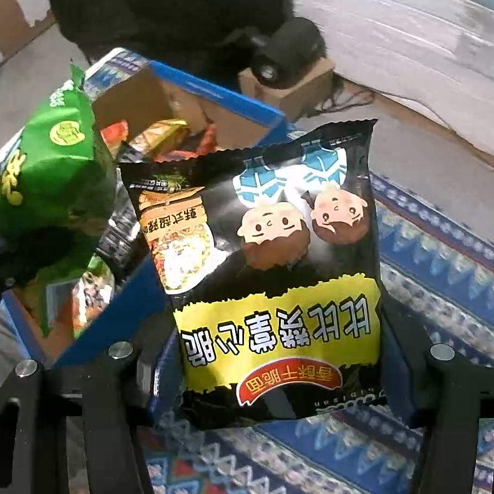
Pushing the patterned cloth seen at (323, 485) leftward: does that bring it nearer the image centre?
yes
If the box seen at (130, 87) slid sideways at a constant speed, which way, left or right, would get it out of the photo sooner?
left
